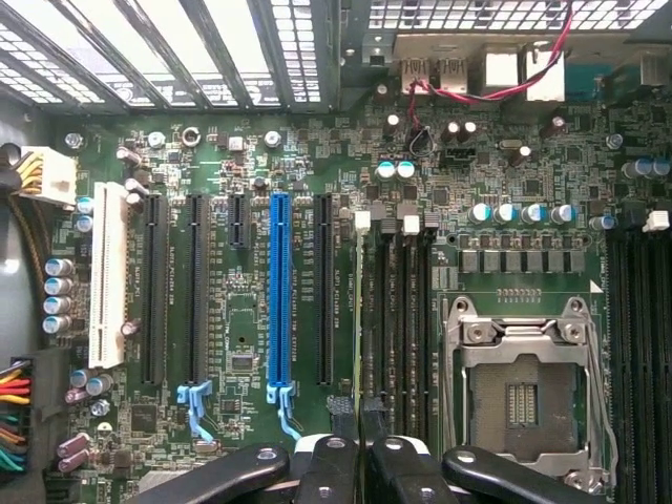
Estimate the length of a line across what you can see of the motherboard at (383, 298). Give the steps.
Actual size ≈ 26.6 cm
Opposite edges: (68, 306), (608, 294)
Size in the image = √((608 - 68)² + (306 - 294)²) = 540 px
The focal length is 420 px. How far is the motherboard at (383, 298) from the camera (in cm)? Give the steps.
Depth = focal length · actual size / size in the image = 420 · 26.6 / 540 = 20.7 cm
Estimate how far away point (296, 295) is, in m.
0.20
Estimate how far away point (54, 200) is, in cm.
19.1
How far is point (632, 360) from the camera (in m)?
0.20
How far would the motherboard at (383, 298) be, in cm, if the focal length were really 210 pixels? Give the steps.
Depth = focal length · actual size / size in the image = 210 · 26.6 / 540 = 10.3 cm
